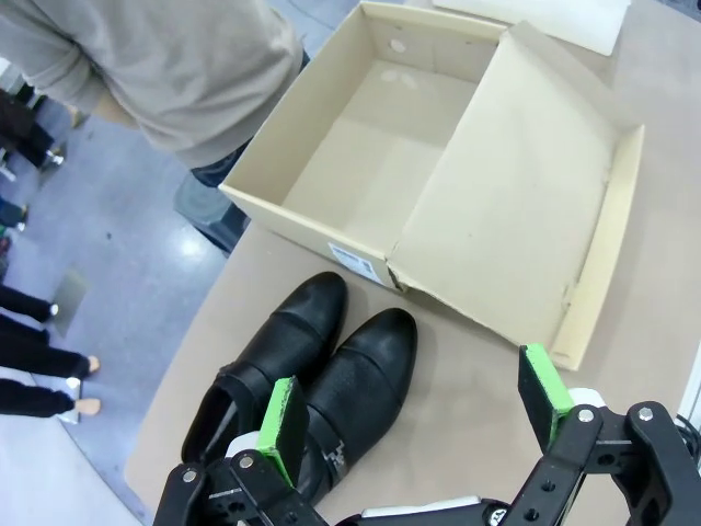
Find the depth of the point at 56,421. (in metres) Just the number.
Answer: 1.640
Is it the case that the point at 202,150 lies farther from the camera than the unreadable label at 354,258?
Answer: yes
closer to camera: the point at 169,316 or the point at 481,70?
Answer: point at 481,70
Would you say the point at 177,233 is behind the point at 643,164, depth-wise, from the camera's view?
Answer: yes
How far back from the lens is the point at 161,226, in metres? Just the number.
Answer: 1.824
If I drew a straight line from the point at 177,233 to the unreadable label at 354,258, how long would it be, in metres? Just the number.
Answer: 1.629
